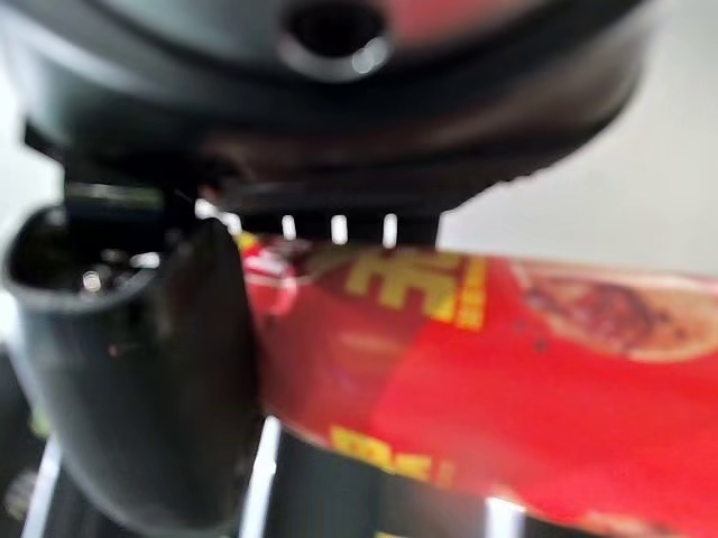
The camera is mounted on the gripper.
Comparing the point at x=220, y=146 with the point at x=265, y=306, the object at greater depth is the point at x=265, y=306.
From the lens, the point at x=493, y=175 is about 6 cm away.
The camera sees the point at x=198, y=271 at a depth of 6 cm.
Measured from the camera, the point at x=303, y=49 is 4 cm away.
